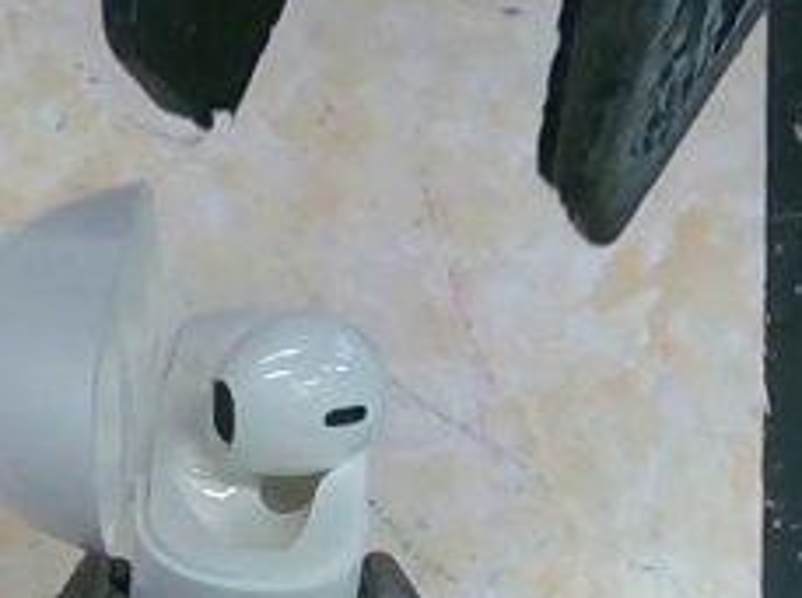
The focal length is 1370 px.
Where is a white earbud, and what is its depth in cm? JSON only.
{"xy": [299, 396], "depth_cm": 11.7}
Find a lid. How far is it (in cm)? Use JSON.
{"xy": [50, 333], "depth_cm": 11.5}
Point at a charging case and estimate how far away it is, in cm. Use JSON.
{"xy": [78, 414], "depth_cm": 11.0}
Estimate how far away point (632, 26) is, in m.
0.08
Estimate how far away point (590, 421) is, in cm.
38.9
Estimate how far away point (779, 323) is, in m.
0.41
